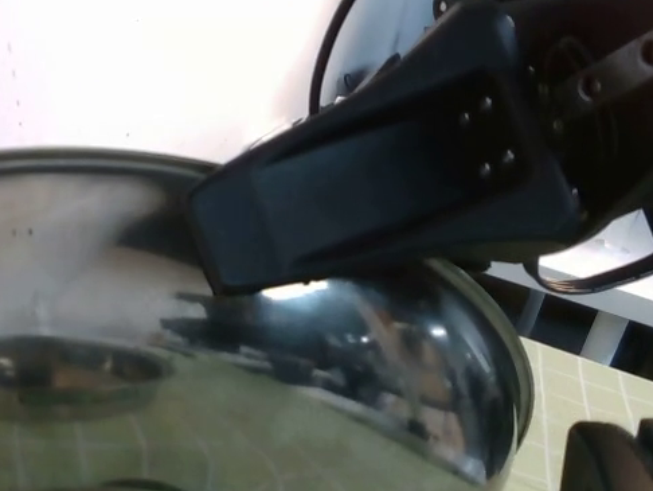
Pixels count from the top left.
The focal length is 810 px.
Q: Does point (148, 10) appear deeper in the image than point (539, 202)?
A: yes
Q: how far away is point (143, 262) from point (16, 116)
A: The distance is about 35.2 centimetres.
Q: Need the closer of point (16, 116) and point (143, 262) to the camera.
A: Pretty sure it's point (143, 262).
